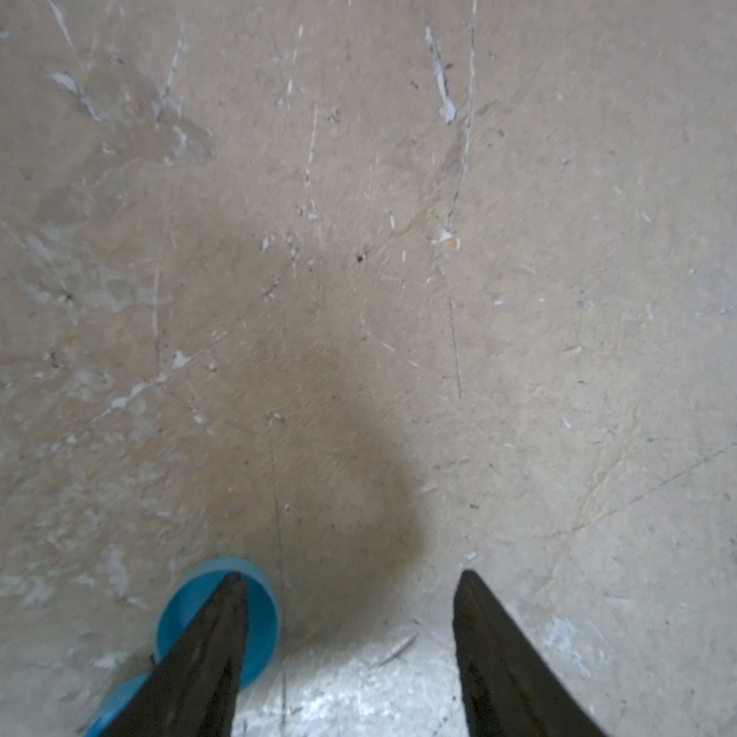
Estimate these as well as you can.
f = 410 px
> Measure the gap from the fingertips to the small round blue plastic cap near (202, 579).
The small round blue plastic cap near (202, 579) is 3.5cm away.
